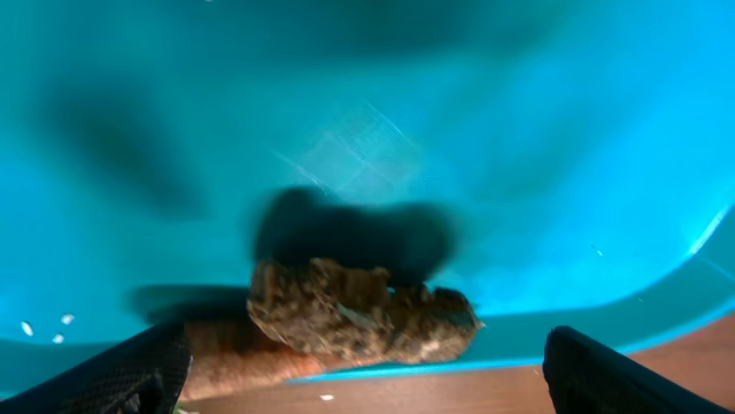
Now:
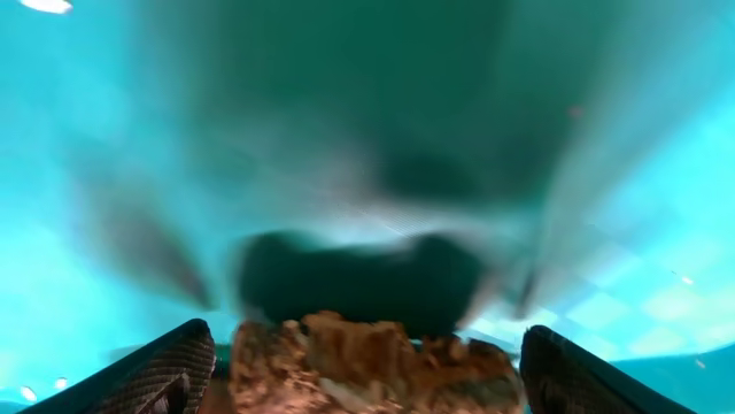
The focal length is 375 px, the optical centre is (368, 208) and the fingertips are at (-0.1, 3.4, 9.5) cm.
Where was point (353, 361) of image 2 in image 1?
[355, 294]
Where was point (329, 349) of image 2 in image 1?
[335, 284]
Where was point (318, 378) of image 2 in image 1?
[336, 302]
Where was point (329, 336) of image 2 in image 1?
[335, 275]
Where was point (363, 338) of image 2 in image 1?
[362, 278]
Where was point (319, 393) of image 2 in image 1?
[336, 313]
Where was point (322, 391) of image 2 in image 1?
[338, 312]
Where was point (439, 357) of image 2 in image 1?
[413, 299]
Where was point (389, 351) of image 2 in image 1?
[382, 289]
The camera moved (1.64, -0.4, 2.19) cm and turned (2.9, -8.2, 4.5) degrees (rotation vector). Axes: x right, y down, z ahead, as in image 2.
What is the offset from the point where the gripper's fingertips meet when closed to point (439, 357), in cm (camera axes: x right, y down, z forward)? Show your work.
Match in image 1: (413, 299)
Lens distortion: small
Corrected for the turn = (413, 299) rotated by (-2.9, 8.2, -4.5) degrees = (478, 316)
Shift in y = 316 - 357 = -41 px
Pixels from centre = 316 - 208 = 108 px
Depth = (focal length × move down - pixels from centre × move ahead) / shift = (375 × (-0.4) - 108 × 2.19) / (-41) = (-150 - 236.52) / (-41) = -386.52 / (-41) = 9.4 cm
Right of the camera = (x - centre x) × depth / focal length = (439 - 368) × 9.4 / 375 = 1.8 cm
Down from the camera = (y - centre y) × depth / focal length = (357 - 208) × 9.4 / 375 = 3.7 cm
From the fingertips = (right, down, depth) - fingertips = (1.8, 3.7, 9.4) - (-0.1, 3.4, 9.5) = (1.9, 0.3, -0.1) cm
Would closing now pinch that exact spot? yes
